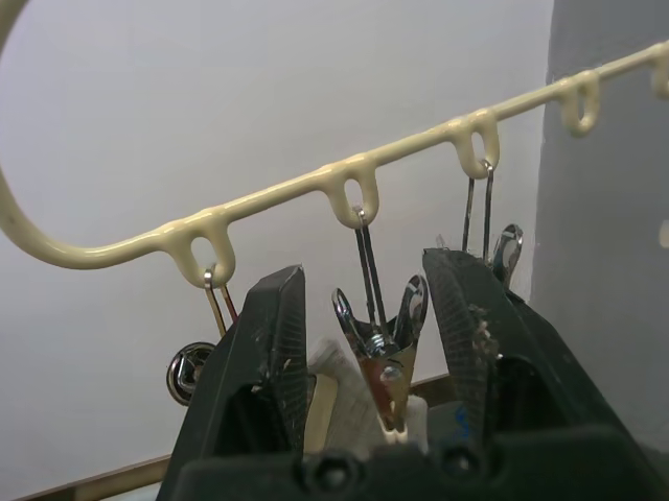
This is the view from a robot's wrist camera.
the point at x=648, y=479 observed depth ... 48 millimeters
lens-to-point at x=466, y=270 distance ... 84 millimeters
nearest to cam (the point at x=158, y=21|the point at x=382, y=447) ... the point at x=382, y=447
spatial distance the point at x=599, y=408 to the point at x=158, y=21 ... 783 millimeters
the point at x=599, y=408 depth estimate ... 64 millimeters
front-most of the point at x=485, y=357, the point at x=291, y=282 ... the point at x=485, y=357
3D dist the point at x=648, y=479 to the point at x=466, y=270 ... 44 millimeters
